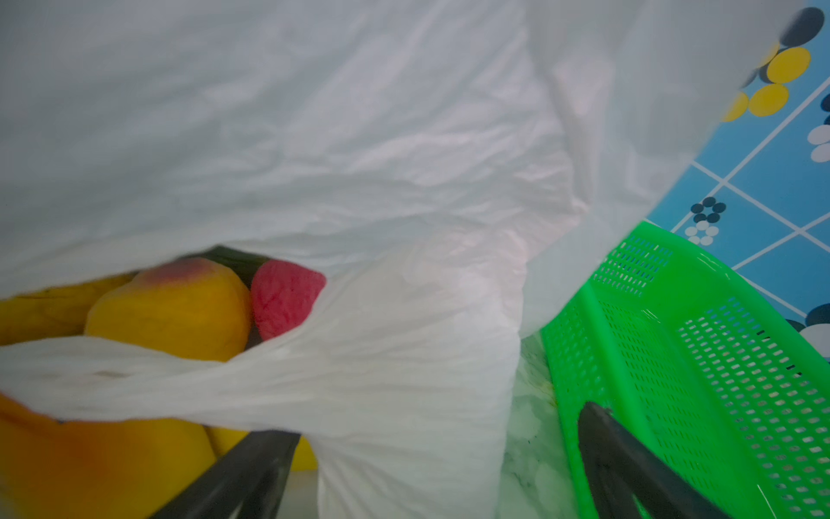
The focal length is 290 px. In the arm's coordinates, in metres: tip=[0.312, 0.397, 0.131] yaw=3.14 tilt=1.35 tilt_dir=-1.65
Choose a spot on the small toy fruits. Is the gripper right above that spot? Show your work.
Small toy fruits: at (171, 309)
Spot straight below the gripper: (365, 507)
Offset right in the image ~ -0.120 m
Offset up in the image ~ 0.055 m
Image right, in the arm's axes = (cos(yaw), sin(yaw)) = (cos(3.14), sin(3.14)) = (-1.000, 0.002)
Image up, in the arm's axes = (-sin(yaw), cos(yaw)) = (-0.002, -1.000)
Move = offset right * image right + offset up * image up = -0.120 * (-1.000, 0.002) + 0.055 * (-0.002, -1.000) = (0.120, -0.055) m
Target = tip + move = (0.312, 0.397) + (0.120, -0.055) = (0.432, 0.342) m
Distance to move = sqrt(0.120**2 + (-0.055)**2) = 0.132 m
Lined up (within 0.02 m)? 0.132 >= 0.02, so no
